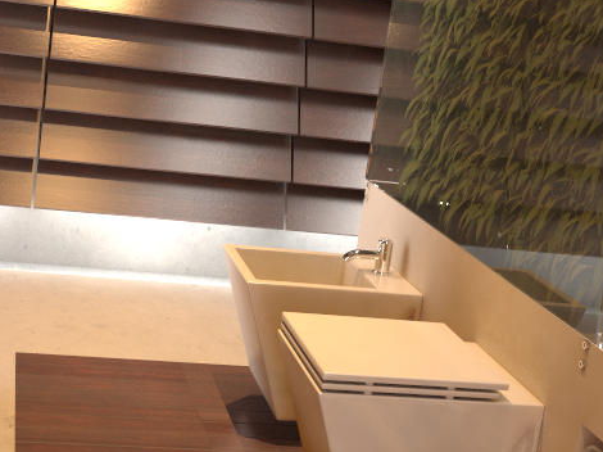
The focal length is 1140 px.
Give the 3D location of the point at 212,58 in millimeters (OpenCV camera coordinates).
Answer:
(-339, -636, 4280)

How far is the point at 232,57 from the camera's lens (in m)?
4.31

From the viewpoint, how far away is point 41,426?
2.87 meters

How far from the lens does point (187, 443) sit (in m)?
2.91

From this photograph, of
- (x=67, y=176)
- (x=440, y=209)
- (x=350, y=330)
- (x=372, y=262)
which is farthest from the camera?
(x=67, y=176)

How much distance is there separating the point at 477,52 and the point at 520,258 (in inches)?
22.3

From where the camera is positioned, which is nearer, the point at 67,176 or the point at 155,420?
the point at 155,420

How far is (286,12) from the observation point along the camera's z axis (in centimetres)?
432

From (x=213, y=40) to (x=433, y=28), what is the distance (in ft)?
4.78

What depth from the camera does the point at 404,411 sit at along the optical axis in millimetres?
2239

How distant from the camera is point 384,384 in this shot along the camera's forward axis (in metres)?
2.23

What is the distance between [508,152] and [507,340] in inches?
16.2

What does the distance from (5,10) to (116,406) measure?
1.74 m

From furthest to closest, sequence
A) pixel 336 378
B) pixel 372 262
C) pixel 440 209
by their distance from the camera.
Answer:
1. pixel 372 262
2. pixel 440 209
3. pixel 336 378

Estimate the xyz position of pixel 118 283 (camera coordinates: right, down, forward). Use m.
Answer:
(-0.67, 0.21, 4.14)

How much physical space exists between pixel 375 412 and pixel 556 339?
39cm

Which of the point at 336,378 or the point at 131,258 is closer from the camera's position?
the point at 336,378

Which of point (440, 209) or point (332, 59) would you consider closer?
point (440, 209)

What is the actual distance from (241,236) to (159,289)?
598mm

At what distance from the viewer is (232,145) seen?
4.41m

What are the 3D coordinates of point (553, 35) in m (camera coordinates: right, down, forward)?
(0.52, -0.40, 2.37)

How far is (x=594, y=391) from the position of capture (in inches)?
84.2

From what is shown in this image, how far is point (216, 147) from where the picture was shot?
14.4 feet
